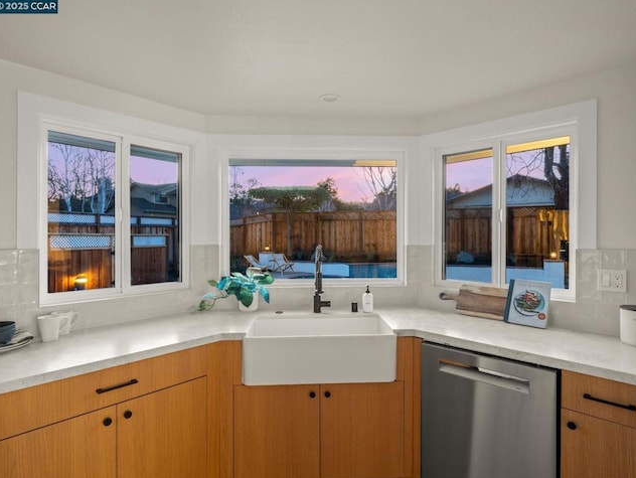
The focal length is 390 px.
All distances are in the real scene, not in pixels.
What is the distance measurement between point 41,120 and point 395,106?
2034mm

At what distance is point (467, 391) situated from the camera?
194 centimetres

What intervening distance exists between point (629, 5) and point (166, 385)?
2490mm

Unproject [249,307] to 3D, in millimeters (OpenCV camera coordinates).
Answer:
(-469, 466, 2634)

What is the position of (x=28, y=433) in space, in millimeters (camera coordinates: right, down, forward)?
(-1089, 731, 1453)

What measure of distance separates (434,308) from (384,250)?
0.55m

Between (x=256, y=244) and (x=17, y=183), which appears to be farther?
(x=256, y=244)

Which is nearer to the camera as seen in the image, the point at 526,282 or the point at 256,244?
the point at 526,282

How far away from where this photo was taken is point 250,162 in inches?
112

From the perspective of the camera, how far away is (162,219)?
8.59 feet

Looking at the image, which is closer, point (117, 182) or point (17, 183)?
point (17, 183)

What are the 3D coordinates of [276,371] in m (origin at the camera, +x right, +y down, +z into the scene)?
(-0.22, 0.70, 2.05)

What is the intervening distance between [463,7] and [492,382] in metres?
1.63

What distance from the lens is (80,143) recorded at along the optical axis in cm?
224

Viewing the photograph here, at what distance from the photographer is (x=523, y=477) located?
5.73 feet

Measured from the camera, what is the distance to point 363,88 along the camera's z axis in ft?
7.24

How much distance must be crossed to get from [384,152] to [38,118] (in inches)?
83.5

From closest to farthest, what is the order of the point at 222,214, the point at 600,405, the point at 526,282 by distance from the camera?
the point at 600,405
the point at 526,282
the point at 222,214

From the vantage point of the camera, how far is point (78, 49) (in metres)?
1.76

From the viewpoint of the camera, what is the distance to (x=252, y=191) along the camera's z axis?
285 centimetres

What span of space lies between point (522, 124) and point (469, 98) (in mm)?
353

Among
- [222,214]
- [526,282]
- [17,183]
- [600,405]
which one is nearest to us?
[600,405]

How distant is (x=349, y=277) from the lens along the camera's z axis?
9.49ft
